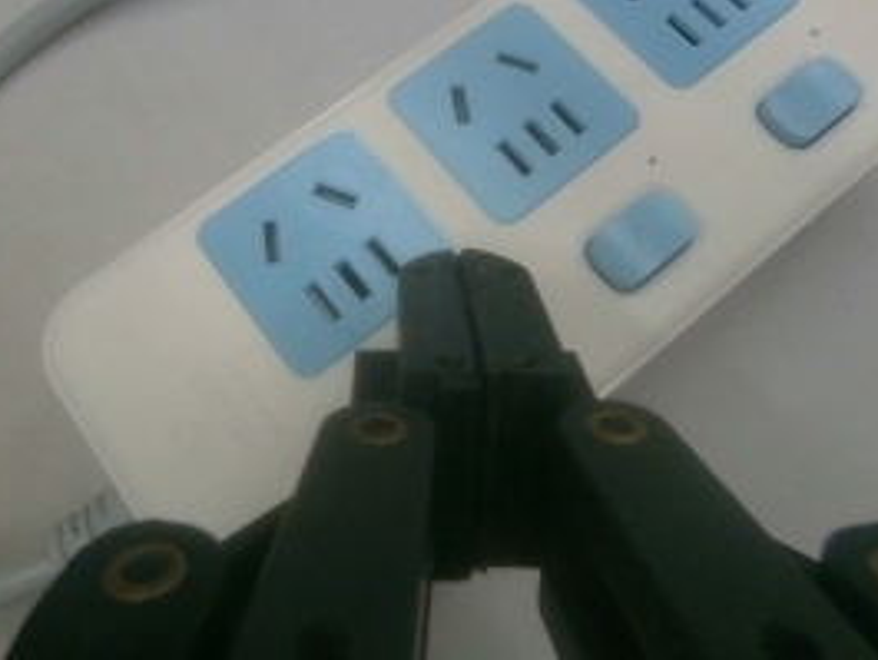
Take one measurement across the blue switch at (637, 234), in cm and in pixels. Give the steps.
Actual size ≈ 1.1 cm
Edges: (620, 212), (663, 267)
Apparent size = sqrt((663 - 620)^2 + (267 - 212)^2) = 70 px
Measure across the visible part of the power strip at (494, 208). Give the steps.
Actual size ≈ 6.9 cm
Edges: (395, 66), (618, 384)
Apparent size = sqrt((618 - 395)^2 + (384 - 66)^2) = 388 px
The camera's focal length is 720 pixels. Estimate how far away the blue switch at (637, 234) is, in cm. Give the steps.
Distance from the camera = focal length * actual size / apparent size = 720 * 1.1 / 70 = 11.3 cm
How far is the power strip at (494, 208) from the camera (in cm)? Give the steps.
Distance from the camera = focal length * actual size / apparent size = 720 * 6.9 / 388 = 12.8 cm
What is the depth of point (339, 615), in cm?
4.9
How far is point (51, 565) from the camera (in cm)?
12.0
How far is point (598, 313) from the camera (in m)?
0.118
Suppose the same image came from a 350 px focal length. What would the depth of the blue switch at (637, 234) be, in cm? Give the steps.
Distance from the camera = focal length * actual size / apparent size = 350 * 1.1 / 70 = 5.5 cm
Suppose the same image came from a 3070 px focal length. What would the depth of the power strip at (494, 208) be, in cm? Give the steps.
Distance from the camera = focal length * actual size / apparent size = 3070 * 6.9 / 388 = 54.6 cm
